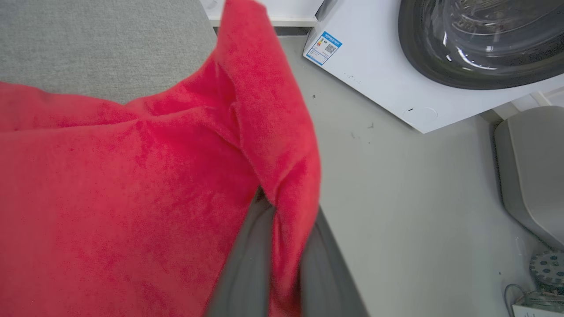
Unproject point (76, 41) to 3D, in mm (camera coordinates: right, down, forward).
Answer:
(-144, -80, 144)

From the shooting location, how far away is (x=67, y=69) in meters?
0.14

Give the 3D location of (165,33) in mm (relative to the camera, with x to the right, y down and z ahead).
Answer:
(-99, -105, 183)

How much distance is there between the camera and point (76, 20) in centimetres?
14.9

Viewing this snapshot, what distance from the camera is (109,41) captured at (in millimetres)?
155

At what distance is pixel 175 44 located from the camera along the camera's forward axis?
18.3 cm

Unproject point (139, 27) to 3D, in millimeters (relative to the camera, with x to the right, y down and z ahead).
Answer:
(-115, -104, 172)

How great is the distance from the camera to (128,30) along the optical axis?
0.17 meters

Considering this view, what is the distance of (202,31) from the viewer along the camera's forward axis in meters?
0.21

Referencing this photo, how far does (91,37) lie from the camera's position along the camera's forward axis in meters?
0.15

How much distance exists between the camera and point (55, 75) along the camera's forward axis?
0.13 meters

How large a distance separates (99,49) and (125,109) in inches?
2.54

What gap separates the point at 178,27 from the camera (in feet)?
0.63
